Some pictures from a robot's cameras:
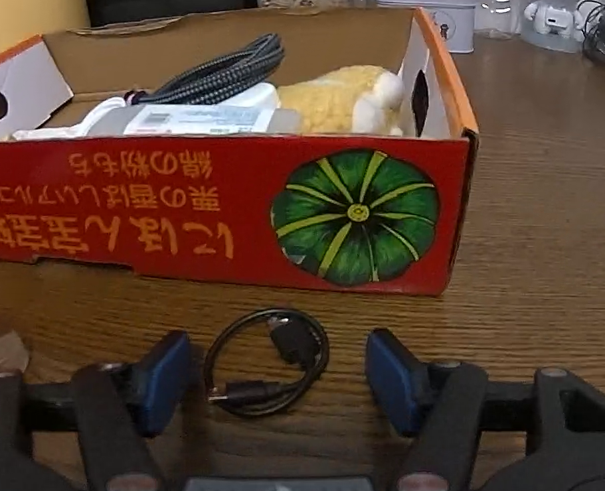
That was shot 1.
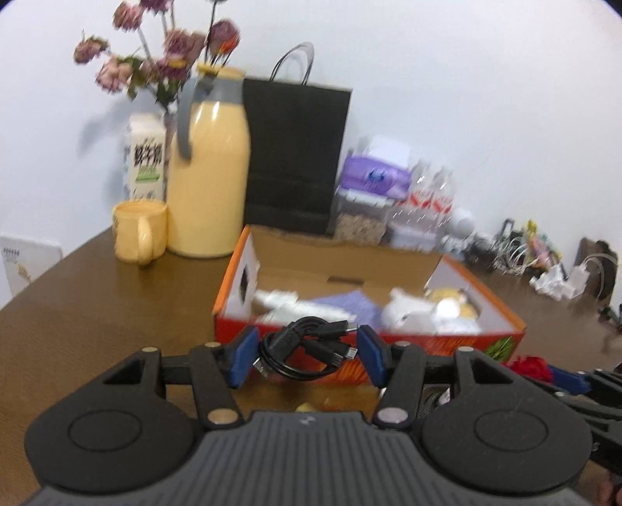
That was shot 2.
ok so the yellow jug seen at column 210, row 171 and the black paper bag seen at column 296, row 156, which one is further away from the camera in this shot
black paper bag
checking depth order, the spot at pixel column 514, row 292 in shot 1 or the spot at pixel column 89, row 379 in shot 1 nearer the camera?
spot at pixel column 89, row 379 in shot 1
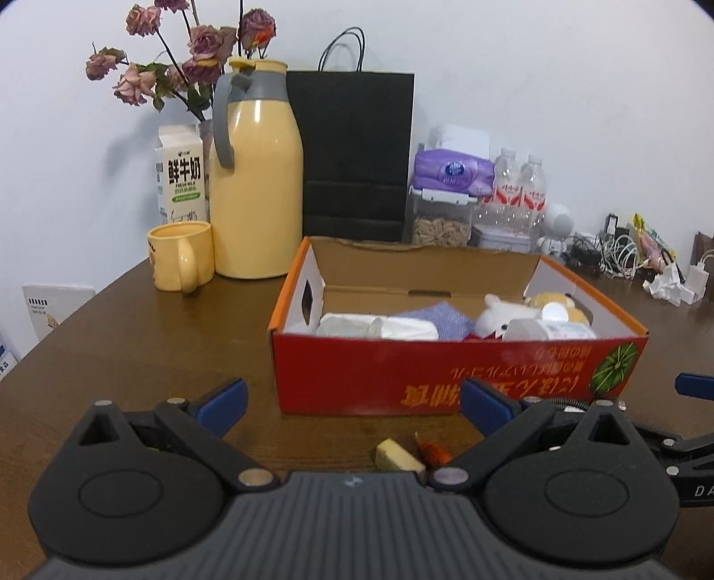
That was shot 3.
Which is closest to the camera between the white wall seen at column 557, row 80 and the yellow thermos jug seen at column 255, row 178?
yellow thermos jug
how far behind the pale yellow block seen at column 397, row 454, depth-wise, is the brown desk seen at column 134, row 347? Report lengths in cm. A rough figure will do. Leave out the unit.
11
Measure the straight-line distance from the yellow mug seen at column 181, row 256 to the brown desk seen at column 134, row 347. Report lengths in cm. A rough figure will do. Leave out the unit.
13
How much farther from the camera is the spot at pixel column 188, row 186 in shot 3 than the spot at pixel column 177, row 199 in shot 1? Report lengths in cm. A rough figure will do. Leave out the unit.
31
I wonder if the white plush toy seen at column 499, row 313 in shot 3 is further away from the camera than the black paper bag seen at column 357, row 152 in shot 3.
No
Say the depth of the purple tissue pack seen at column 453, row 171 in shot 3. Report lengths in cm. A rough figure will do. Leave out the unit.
51
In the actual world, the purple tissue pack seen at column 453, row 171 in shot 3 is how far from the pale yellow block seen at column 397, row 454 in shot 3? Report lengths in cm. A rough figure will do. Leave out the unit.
46
